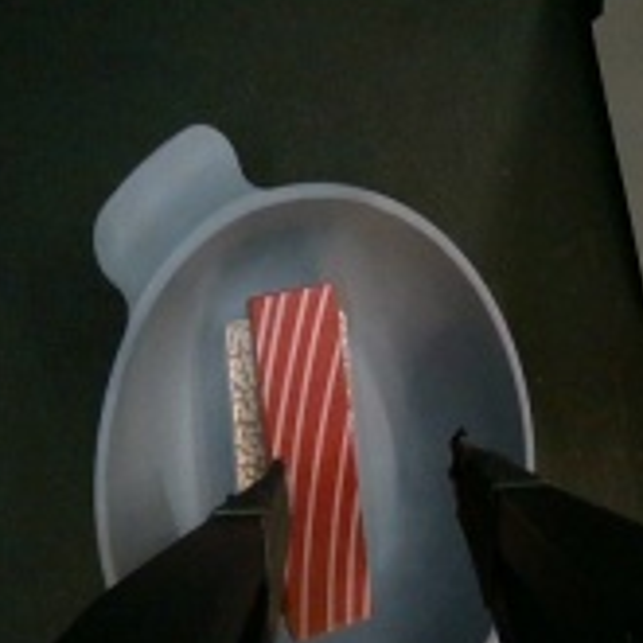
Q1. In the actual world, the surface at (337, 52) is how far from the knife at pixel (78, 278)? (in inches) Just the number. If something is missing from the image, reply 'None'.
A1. None

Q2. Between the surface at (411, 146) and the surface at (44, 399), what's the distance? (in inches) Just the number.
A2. 5.6

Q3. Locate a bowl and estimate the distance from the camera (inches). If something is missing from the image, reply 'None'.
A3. (173, 196), 6.3 inches

